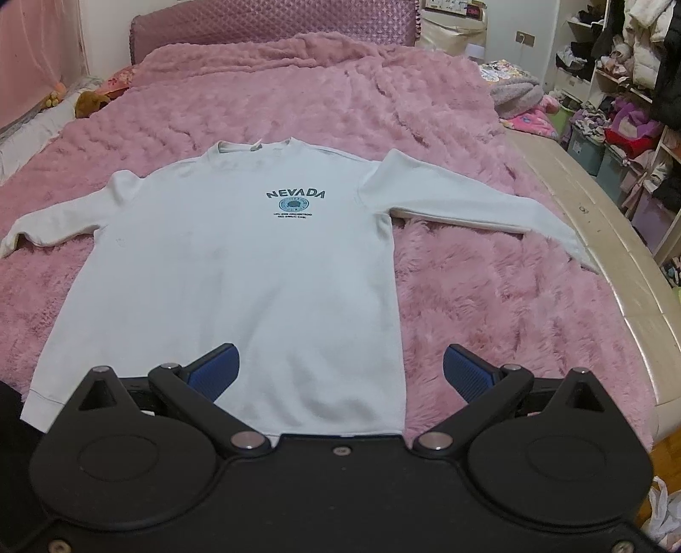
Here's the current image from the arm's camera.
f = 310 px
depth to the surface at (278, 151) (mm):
559
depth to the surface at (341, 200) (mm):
460
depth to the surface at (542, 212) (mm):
443
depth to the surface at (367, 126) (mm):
662
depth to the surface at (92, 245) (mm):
405
